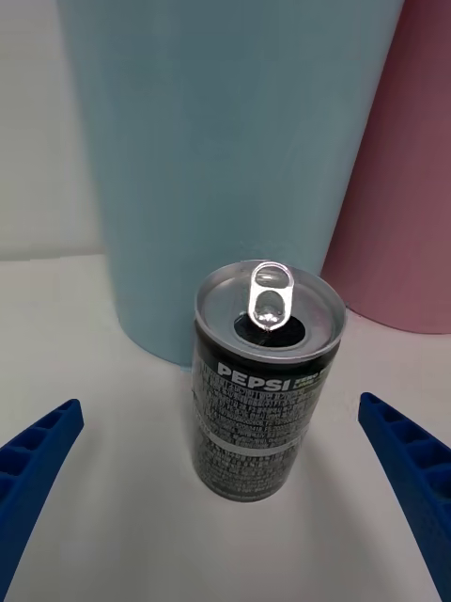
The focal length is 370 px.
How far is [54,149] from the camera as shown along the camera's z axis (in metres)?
0.271

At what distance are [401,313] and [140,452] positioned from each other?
198 millimetres

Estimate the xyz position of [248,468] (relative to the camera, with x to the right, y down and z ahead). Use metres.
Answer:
(0.010, 0.068, 0.151)

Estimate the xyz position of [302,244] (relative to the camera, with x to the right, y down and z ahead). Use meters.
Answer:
(0.040, -0.030, 0.189)

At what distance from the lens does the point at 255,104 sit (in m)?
0.135

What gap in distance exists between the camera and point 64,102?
0.835 ft

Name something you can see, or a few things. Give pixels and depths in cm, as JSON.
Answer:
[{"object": "upright aluminum can", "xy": [269, 377], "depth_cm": 11.4}]

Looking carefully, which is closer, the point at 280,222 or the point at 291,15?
the point at 291,15

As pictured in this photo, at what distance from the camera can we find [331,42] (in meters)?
0.128

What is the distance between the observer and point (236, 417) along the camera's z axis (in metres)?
0.130

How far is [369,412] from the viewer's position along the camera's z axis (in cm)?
14.2

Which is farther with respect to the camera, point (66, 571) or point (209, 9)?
point (66, 571)

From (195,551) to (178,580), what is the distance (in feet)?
0.040

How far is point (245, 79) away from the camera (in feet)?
0.424

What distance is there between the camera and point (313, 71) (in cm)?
13.2

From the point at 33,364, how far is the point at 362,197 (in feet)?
0.773

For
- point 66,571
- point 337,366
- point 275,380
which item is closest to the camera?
point 275,380

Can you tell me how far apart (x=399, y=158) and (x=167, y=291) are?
15.3cm
